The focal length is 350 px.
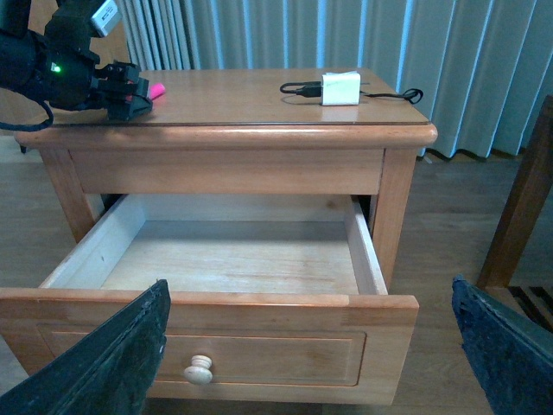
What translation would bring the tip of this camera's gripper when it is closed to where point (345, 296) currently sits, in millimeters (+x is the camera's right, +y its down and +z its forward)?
(48, 48, 182)

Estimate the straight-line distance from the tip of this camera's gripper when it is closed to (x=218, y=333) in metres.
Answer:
0.22

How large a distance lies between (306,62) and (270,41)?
156 mm

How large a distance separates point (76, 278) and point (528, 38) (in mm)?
1565

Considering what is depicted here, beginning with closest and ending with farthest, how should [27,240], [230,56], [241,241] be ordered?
[241,241]
[27,240]
[230,56]

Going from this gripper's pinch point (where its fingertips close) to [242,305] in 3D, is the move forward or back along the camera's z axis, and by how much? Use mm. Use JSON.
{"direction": "forward", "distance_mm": 180}

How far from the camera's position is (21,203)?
4.194ft

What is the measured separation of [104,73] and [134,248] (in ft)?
0.85

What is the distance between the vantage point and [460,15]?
4.023ft

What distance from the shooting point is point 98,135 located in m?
0.38

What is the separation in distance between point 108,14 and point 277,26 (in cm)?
106.2

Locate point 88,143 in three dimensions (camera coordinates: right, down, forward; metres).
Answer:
(-0.215, -0.078, 0.389)

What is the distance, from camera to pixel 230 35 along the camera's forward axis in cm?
129.3

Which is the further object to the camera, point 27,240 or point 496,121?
point 496,121

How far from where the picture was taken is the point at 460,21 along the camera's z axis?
1235 mm

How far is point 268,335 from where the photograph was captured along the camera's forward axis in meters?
0.30

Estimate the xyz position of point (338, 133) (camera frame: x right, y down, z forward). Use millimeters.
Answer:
(66, -84, 369)

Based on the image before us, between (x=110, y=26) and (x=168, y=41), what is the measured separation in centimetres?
106.3

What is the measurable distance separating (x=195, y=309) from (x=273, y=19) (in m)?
1.25

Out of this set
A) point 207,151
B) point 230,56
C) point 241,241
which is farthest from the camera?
point 230,56

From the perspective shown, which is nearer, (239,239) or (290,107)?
(290,107)

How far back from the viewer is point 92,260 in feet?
1.40

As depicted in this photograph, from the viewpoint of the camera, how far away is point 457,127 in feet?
4.53

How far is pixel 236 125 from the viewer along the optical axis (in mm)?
376

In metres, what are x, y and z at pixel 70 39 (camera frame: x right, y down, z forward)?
(-0.196, -0.164, 0.323)

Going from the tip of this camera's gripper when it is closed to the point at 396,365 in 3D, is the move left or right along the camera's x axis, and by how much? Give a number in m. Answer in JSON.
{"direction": "right", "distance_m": 0.101}

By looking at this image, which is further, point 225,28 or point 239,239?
point 225,28
